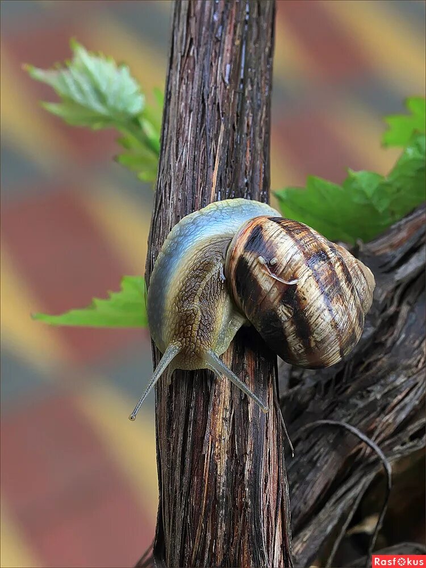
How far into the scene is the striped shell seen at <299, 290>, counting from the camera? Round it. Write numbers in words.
nineteen centimetres
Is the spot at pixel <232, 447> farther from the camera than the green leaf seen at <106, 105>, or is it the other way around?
the green leaf seen at <106, 105>
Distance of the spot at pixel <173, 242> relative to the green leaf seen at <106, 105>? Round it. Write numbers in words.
eight centimetres
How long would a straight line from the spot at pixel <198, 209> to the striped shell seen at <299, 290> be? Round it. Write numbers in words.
three centimetres
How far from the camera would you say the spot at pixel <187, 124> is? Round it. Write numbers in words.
twenty-one centimetres
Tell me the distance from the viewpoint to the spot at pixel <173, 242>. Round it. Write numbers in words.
twenty centimetres
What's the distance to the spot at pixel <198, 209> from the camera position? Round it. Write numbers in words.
twenty-one centimetres
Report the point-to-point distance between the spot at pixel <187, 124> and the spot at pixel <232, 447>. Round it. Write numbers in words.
eight centimetres
